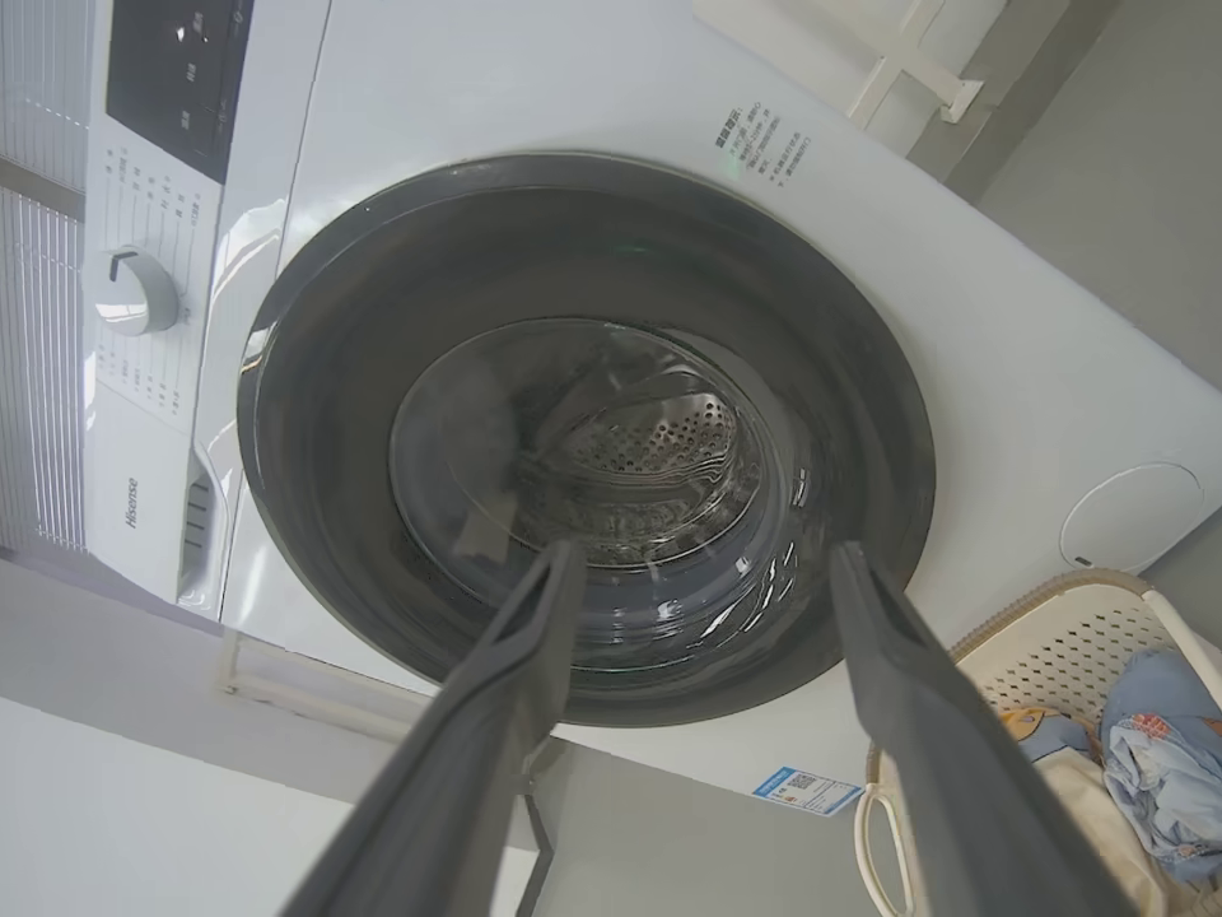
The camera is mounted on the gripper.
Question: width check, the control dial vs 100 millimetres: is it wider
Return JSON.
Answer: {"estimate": false}

